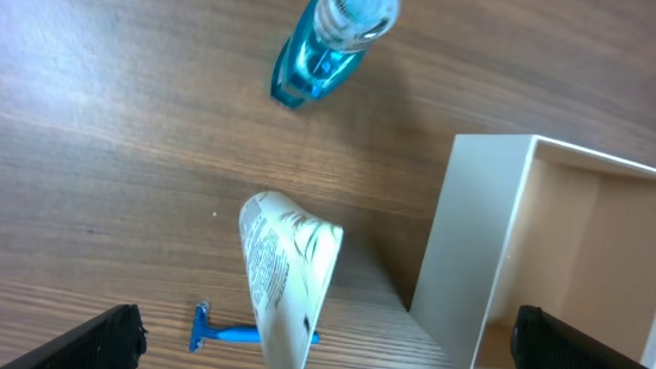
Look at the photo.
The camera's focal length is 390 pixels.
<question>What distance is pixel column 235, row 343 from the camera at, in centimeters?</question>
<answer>35.2 cm.</answer>
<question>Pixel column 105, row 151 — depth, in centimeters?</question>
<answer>It's 30.8 cm away.</answer>
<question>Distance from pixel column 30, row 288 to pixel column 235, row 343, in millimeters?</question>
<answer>It's about 173 mm.</answer>
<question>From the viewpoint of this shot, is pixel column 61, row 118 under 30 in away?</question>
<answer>yes</answer>
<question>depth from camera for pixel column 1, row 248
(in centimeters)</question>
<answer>I'd estimate 30.1 cm.</answer>
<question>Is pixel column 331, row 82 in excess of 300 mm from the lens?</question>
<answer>no</answer>
